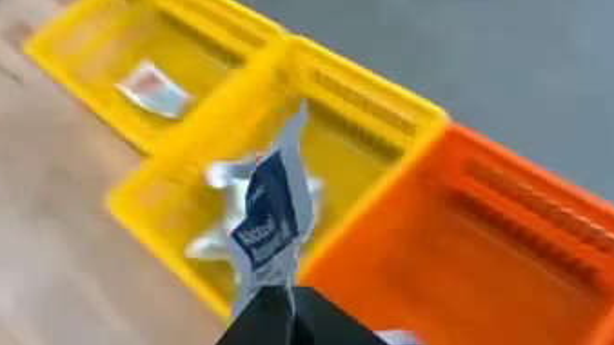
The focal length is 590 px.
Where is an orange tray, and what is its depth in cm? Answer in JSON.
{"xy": [487, 260], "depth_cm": 31.1}
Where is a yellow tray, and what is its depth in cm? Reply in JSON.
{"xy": [375, 124], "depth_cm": 34.3}
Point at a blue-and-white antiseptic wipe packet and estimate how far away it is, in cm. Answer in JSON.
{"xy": [273, 231], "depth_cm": 11.6}
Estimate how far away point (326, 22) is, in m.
1.697
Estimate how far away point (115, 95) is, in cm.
43.6
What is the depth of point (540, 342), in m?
0.285
